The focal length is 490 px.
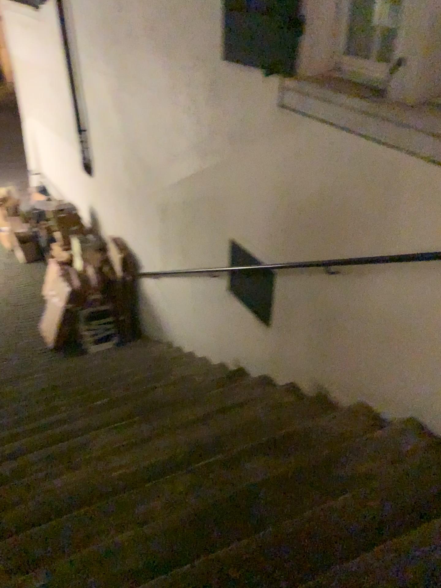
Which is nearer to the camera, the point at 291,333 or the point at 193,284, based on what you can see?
the point at 291,333

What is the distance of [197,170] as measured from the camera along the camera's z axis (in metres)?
3.61

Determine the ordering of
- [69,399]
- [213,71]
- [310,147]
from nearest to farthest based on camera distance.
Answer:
1. [310,147]
2. [213,71]
3. [69,399]

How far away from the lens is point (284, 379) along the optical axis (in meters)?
3.29

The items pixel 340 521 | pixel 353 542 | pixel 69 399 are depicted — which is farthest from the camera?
pixel 69 399

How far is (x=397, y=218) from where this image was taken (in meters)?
2.13

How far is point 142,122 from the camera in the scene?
14.0 ft

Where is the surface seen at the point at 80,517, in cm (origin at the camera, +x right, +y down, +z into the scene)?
(-62, 101, 216)

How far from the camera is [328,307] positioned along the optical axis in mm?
2721

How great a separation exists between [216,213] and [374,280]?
1.51m

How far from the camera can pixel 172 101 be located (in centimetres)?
366

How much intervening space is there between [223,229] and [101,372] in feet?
6.88

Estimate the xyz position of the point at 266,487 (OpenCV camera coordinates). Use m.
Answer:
(0.20, 0.86, 2.11)

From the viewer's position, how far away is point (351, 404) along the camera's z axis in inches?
107

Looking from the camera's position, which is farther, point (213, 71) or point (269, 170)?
point (213, 71)

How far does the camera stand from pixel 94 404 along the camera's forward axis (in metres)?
3.83

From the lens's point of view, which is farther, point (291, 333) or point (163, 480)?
point (291, 333)

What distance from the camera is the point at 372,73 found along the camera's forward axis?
232 centimetres

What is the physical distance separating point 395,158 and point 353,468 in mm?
1347

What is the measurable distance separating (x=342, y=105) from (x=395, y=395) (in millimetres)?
1407

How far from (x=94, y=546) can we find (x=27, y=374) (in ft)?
11.0

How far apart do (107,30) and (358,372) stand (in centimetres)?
372

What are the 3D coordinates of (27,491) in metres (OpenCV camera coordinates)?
(-1.02, 1.08, 2.58)
